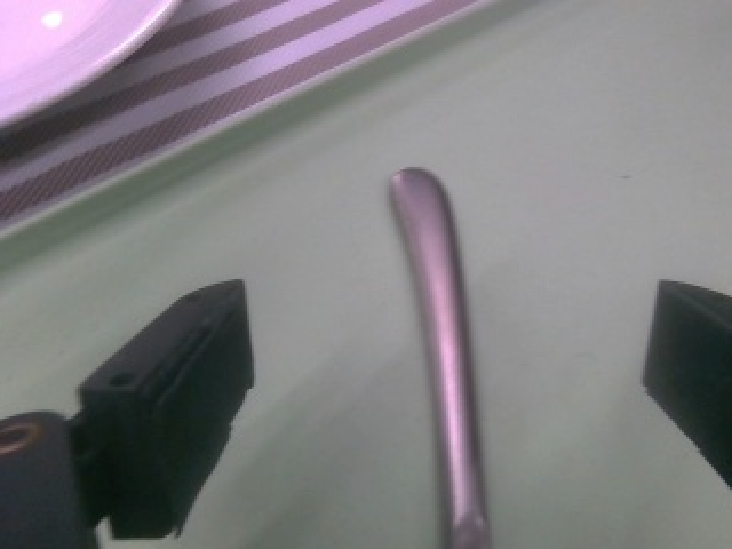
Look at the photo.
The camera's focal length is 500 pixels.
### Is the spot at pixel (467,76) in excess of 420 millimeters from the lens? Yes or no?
No.

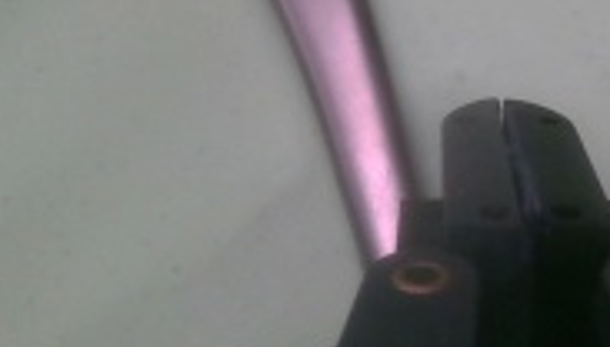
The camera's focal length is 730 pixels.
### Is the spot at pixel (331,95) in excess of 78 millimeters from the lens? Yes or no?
Yes.

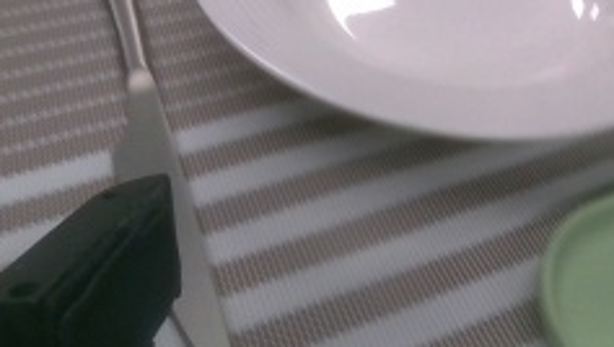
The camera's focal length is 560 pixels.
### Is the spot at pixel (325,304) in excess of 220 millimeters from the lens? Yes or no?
No.

